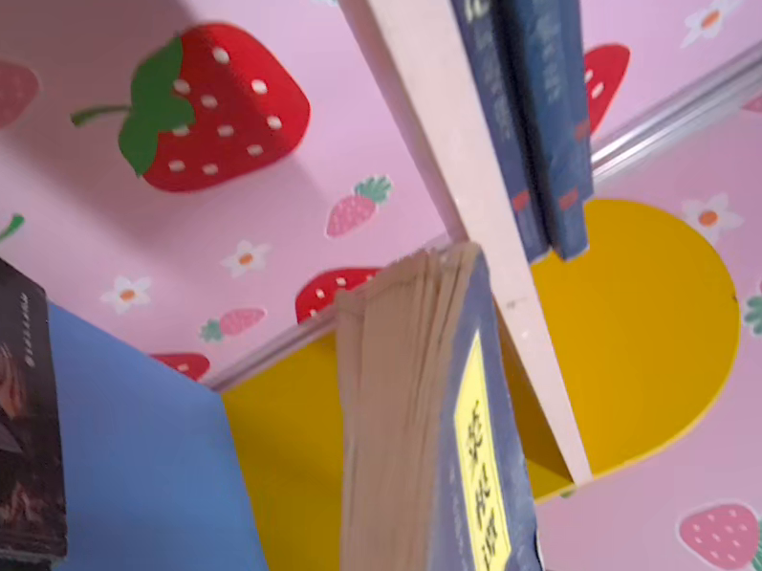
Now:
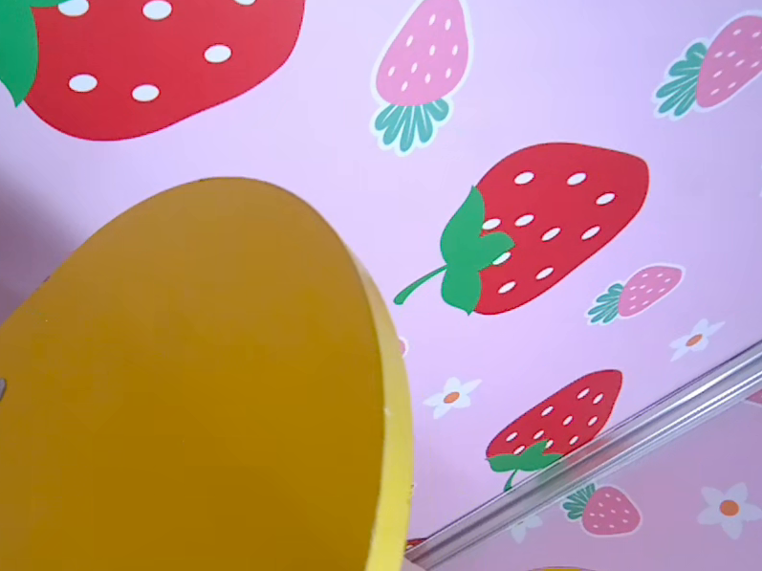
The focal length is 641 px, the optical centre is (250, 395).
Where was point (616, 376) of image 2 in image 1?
[622, 57]
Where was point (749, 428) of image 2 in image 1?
[740, 138]
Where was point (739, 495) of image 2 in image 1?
[719, 206]
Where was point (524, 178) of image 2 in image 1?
out of view
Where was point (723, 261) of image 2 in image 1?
out of view
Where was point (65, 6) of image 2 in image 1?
out of view
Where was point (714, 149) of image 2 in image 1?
out of view
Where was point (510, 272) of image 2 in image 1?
out of view
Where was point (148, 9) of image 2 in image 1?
out of view
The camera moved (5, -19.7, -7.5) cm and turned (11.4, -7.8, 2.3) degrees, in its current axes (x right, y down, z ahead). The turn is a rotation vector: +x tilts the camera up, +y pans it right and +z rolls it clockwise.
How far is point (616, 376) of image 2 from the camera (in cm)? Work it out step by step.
In image 1: (622, 57)
Lens distortion: small, but non-square pixels can throw off triangulation
Depth ≈ 75.5 cm
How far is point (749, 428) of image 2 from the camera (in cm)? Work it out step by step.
In image 1: (740, 138)
Lens distortion: small, but non-square pixels can throw off triangulation
Depth ≈ 77.4 cm
